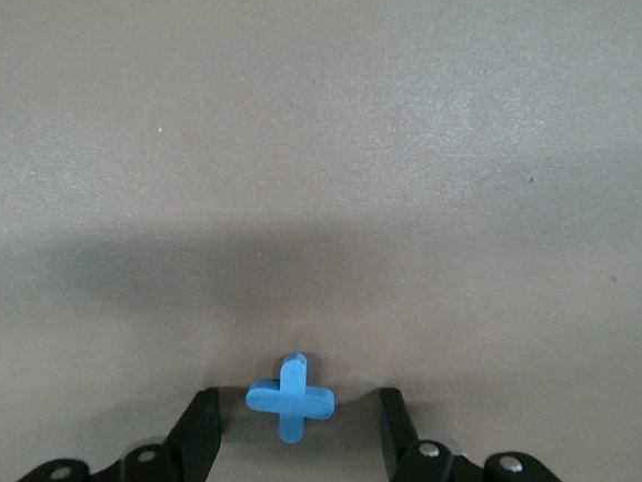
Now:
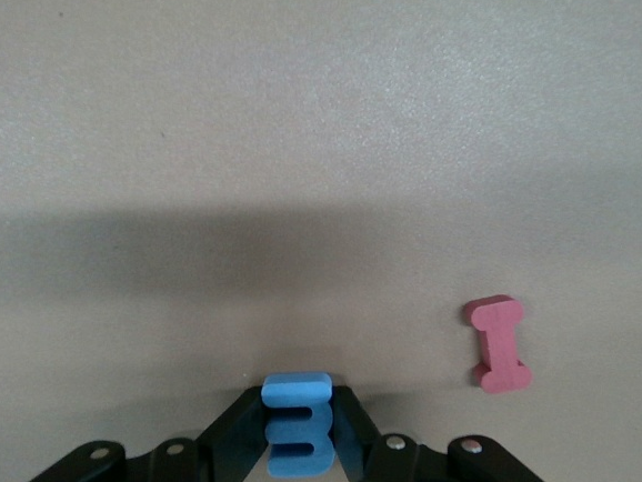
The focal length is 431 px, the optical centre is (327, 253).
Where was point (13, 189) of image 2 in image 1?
[472, 339]
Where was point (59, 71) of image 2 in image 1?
[526, 233]
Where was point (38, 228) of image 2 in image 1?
[491, 372]
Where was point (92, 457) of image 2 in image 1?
on the gripper
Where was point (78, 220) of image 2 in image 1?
[529, 363]
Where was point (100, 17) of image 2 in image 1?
[568, 183]
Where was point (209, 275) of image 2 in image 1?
out of view
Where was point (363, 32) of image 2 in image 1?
out of view
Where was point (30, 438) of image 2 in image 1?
out of view
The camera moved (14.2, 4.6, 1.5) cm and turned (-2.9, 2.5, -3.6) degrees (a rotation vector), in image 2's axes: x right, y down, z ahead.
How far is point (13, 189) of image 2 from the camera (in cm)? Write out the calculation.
Match in image 1: (472, 339)
Lens distortion: small
With the camera's turn undone = (472, 339) rotated by (2.9, -2.5, 3.6) degrees = (445, 324)
Parallax in x = 445 - 13 = 432 px
Pixels from centre = 445 - 327 = 118 px
Depth = (focal length × move right - pixels from centre × move ahead) / parallax = (431 × 14.2 - 118 × 1.5) / 432 = (6120.2 - 177) / 432 = 5943.2 / 432 = 13.8 cm
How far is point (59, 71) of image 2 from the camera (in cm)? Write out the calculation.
Match in image 1: (526, 233)
Lens distortion: small
With the camera's turn undone = (526, 233) rotated by (2.9, -2.5, 3.6) degrees = (506, 223)
Parallax in x = 506 - 59 = 447 px
Pixels from centre = 506 - 327 = 179 px
Depth = (focal length × move right - pixels from centre × move ahead) / parallax = (431 × 14.2 - 179 × 1.5) / 447 = (6120.2 - 268.5) / 447 = 5851.7 / 447 = 13.1 cm
